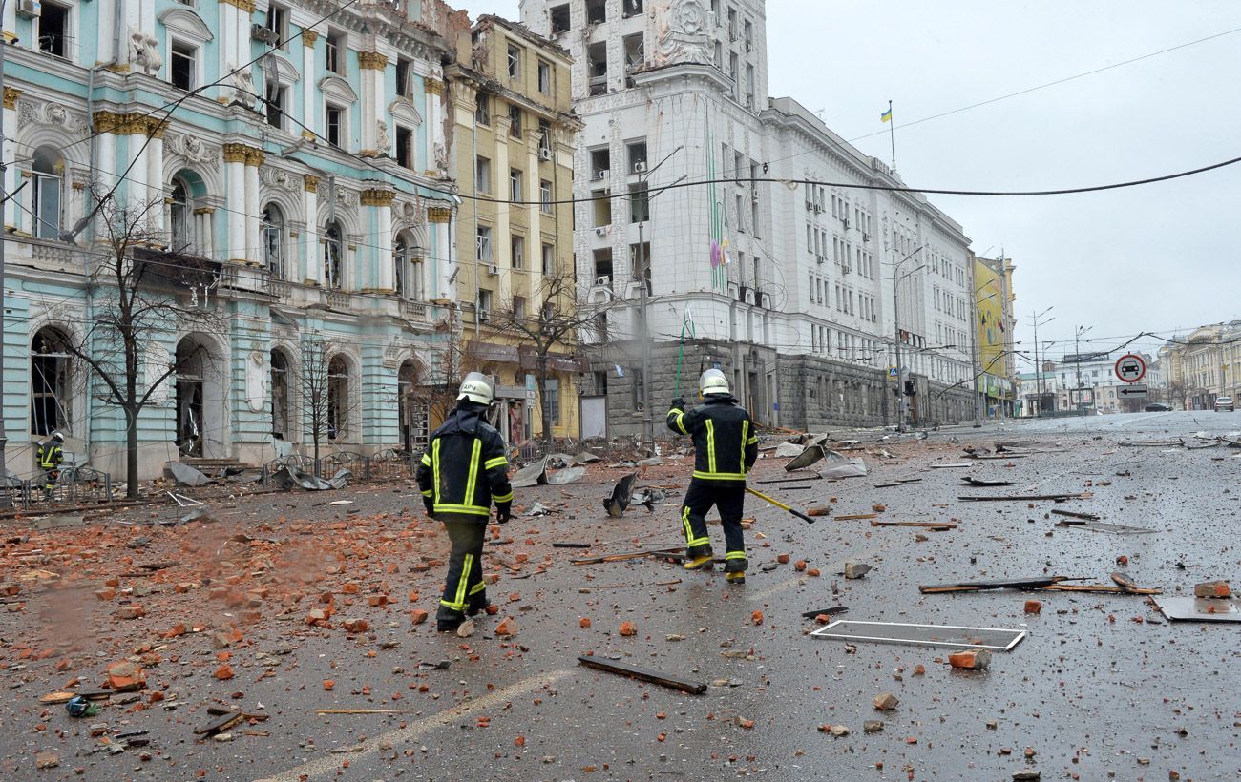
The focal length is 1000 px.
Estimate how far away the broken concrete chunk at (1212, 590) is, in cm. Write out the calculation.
Edge pixels: (1194, 589), (1230, 589)
Physical size ≈ 27.2 cm
Size in the image = 1230 - 1194 = 36 px
Depth = focal length · physical size / size in the image = 1000 · 27.2 / 36 = 755.6 cm
